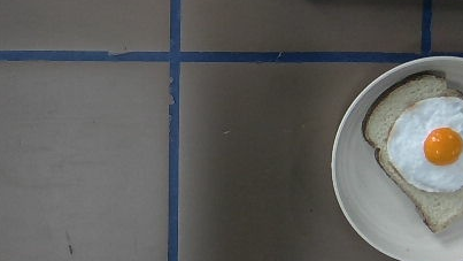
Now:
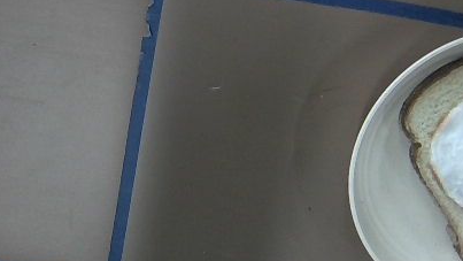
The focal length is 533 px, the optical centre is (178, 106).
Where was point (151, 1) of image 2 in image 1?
[171, 79]
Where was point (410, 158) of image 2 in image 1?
[376, 159]
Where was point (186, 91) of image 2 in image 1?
[206, 138]
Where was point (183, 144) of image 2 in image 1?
[210, 177]
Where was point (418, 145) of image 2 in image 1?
[378, 149]
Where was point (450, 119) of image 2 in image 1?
[396, 127]
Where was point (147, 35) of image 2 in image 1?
[172, 102]
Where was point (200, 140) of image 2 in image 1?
[222, 172]
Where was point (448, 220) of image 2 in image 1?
[413, 201]
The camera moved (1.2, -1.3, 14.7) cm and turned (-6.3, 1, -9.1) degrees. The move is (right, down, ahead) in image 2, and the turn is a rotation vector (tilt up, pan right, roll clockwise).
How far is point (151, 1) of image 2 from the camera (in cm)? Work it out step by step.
Same point in image 1: (171, 79)
Lens distortion: small
Without the rotation = (171, 79) rotated by (6.3, -1, 9.1) degrees = (171, 18)
Parallax in x = 171 − 151 = 20 px
Pixels from centre = 171 − 178 = -7 px
Depth = (focal length × move right − pixels from centre × move ahead) / parallax = (533 × 1.2 − (-7) × 14.7) / 20 = (639.6 − (-102.9)) / 20 = 742.5 / 20 = 37.1 cm
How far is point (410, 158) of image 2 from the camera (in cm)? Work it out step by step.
Same point in image 1: (376, 159)
Lens distortion: small
Without the rotation = (376, 159) rotated by (6.3, -1, 9.1) degrees = (358, 130)
Parallax in x = 358 − 410 = -52 px
Pixels from centre = 358 − 178 = 180 px
Depth = (focal length × move right − pixels from centre × move ahead) / parallax = (533 × 1.2 − 180 × 14.7) / (-52) = (639.6 − 2646) / (-52) = -2006.4 / (-52) = 38.6 cm
